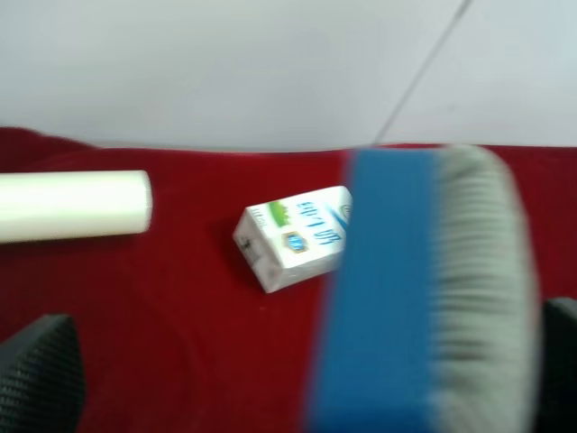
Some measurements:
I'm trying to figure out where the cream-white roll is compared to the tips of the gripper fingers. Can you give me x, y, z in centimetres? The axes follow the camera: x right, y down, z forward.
(-16.5, -3.7, 27.1)
